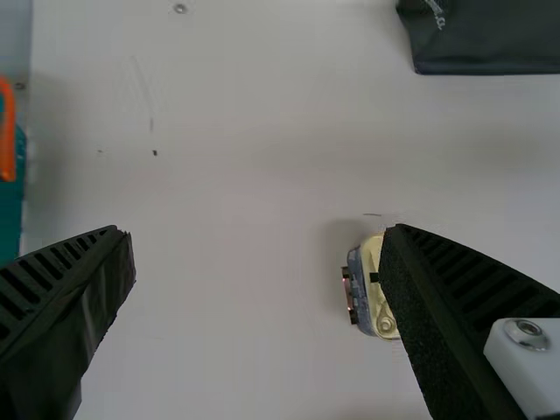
Input: Can you tell me whether point [52, 322] or point [432, 140] is closer to the camera?
Output: point [52, 322]
Input: Depth reading at point [493, 239]?
Output: 0.422 meters
Input: Tell me how far into the scene point [192, 66] sits, measured from the camera.
Output: 0.417 meters
Input: What's the depth to point [358, 198]?
Output: 0.404 meters
